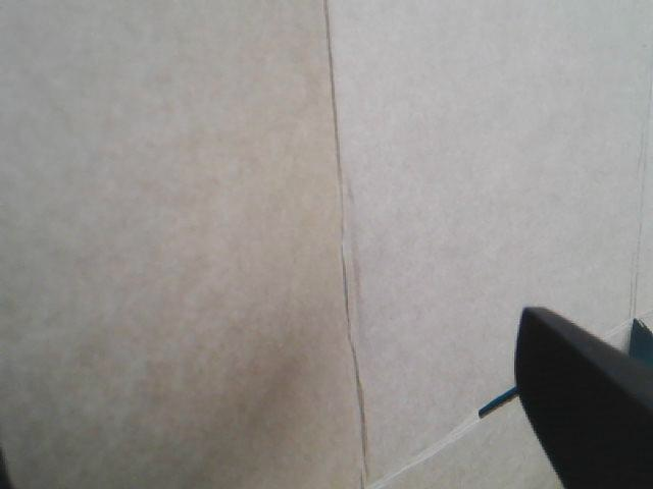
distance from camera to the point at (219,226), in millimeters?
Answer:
139 mm
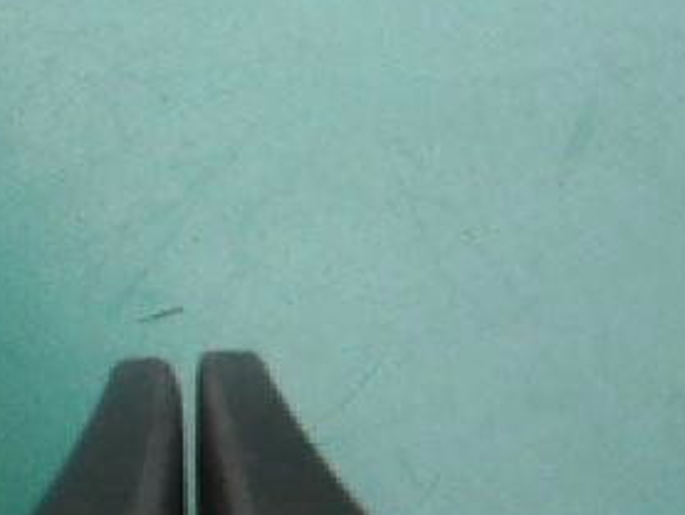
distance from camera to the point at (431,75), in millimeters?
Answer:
285 mm
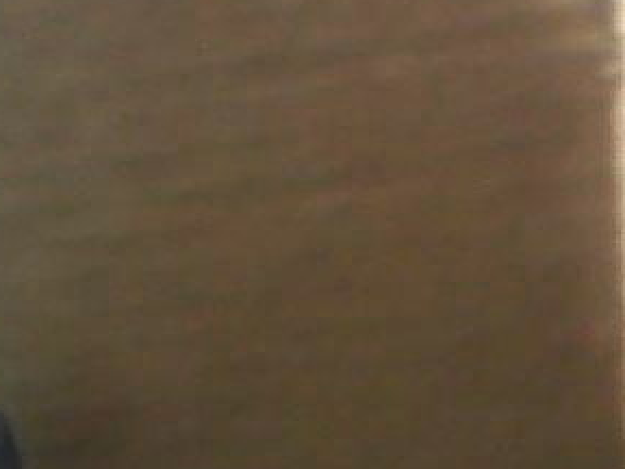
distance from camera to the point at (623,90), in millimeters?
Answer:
101 mm
